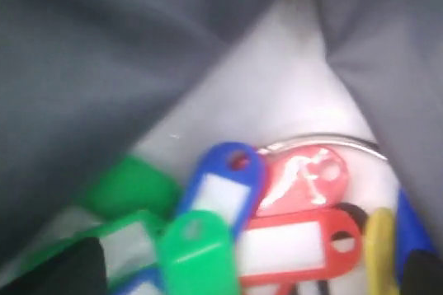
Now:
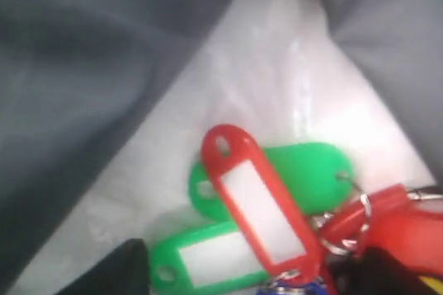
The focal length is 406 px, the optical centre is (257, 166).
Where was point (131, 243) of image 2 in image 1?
on the gripper
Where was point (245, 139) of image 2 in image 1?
moved
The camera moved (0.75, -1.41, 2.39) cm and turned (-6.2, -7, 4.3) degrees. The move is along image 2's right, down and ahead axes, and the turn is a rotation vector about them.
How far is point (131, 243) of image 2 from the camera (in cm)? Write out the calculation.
Match in image 1: it moves with the camera, so can't triangulate
Estimated depth ≈ 11.1 cm
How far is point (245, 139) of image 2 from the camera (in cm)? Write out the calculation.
Match in image 1: it moved, so can't triangulate
Estimated depth ≈ 11.0 cm
